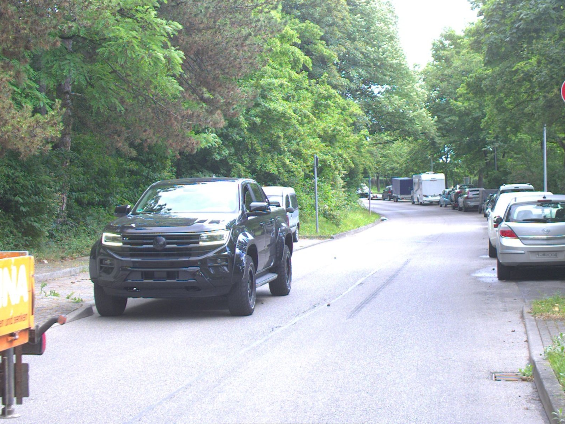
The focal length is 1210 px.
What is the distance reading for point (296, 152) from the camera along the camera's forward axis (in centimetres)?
4424

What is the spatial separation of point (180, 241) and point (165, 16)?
11187mm

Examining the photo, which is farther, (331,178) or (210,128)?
(331,178)

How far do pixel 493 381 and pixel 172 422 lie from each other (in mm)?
3098

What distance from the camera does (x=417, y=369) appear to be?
1061cm

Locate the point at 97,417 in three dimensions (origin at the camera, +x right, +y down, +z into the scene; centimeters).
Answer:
(-129, 143, 845)

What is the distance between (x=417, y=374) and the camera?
1046 cm

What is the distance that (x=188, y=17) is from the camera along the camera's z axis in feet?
91.6

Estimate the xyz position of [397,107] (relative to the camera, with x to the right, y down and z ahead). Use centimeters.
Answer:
(723, -655, 7611)

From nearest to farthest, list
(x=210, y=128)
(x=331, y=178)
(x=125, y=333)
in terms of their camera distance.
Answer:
1. (x=125, y=333)
2. (x=210, y=128)
3. (x=331, y=178)

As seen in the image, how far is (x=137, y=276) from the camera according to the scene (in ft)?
50.2

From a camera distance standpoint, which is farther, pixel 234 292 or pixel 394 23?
pixel 394 23

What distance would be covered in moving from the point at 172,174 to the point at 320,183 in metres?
10.3

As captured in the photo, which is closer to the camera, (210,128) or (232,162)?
(210,128)

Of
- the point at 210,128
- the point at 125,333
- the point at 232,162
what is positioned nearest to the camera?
the point at 125,333

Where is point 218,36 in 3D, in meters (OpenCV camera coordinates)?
(-1.52, -4.17, 28.95)

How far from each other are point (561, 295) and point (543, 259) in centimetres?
253

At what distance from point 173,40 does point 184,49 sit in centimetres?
79

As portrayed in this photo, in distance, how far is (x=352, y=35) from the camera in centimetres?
7607

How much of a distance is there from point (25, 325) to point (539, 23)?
1747cm

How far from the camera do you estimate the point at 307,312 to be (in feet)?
52.4

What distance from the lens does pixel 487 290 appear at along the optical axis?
1902 cm

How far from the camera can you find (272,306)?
16.9 m
